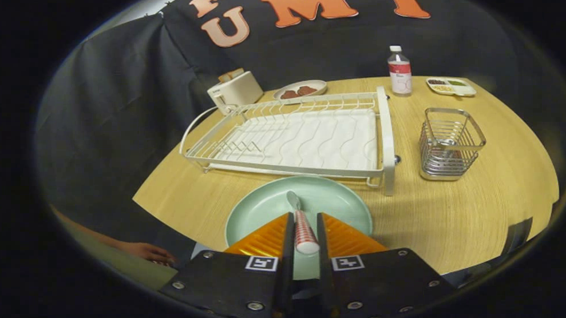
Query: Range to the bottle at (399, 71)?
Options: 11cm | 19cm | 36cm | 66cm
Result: 36cm
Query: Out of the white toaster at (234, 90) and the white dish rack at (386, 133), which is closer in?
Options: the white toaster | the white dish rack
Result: the white dish rack
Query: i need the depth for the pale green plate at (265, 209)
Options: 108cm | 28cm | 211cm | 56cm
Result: 28cm
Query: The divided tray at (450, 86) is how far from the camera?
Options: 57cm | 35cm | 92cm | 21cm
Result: 35cm
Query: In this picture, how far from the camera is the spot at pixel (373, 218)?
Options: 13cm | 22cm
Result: 22cm
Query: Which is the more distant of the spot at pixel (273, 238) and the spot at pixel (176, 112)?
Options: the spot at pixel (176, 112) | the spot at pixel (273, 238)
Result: the spot at pixel (176, 112)
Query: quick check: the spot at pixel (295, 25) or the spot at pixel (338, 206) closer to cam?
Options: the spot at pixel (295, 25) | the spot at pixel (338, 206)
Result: the spot at pixel (338, 206)
